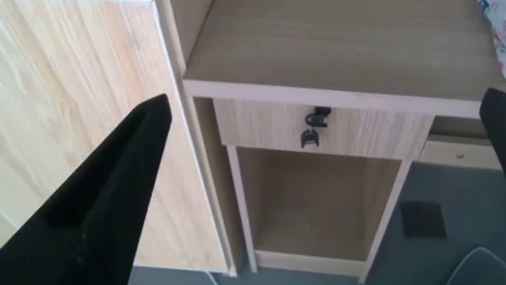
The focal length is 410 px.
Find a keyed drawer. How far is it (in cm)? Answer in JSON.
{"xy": [367, 133], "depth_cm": 56.9}
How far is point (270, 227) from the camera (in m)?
1.026
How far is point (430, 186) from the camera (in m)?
1.221
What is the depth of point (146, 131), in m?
0.112
